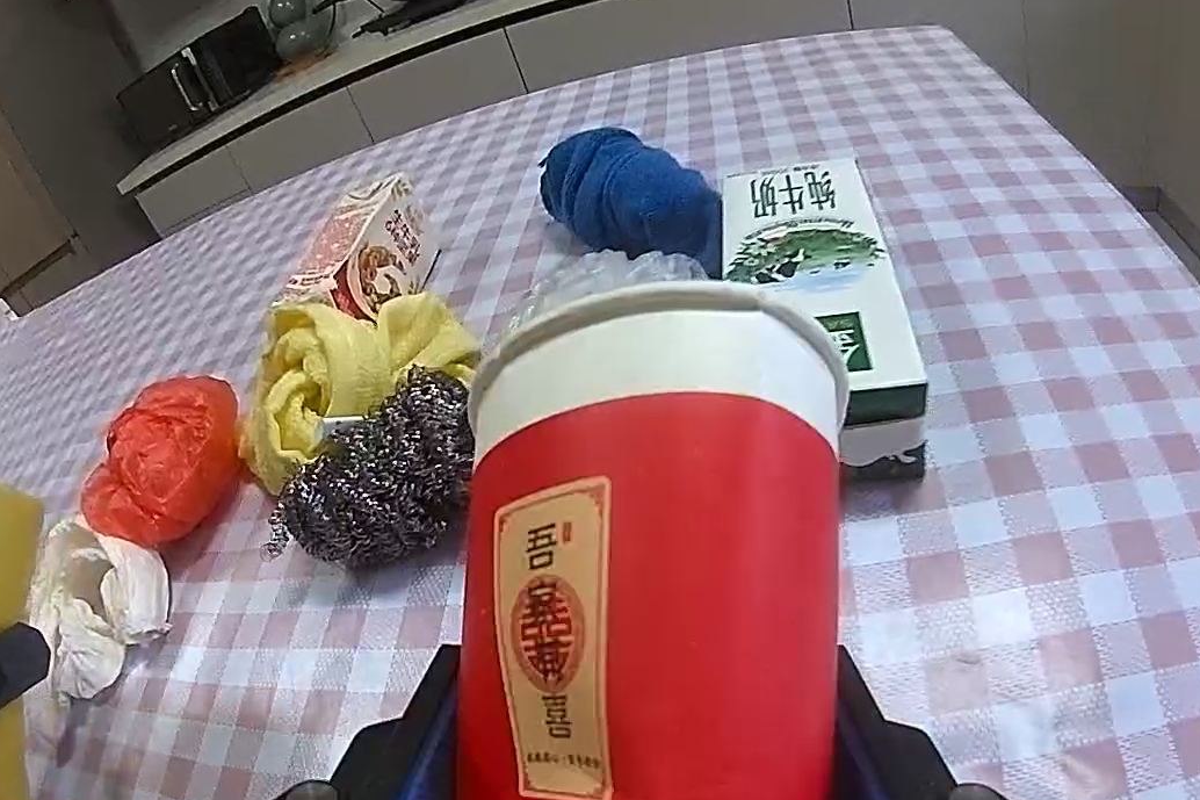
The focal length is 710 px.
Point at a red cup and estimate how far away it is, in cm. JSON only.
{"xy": [645, 696], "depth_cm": 7.5}
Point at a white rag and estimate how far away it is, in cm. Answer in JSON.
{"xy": [85, 602], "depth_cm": 24.8}
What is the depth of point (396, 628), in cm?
20.3
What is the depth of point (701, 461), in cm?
8.3
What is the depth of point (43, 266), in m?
1.625
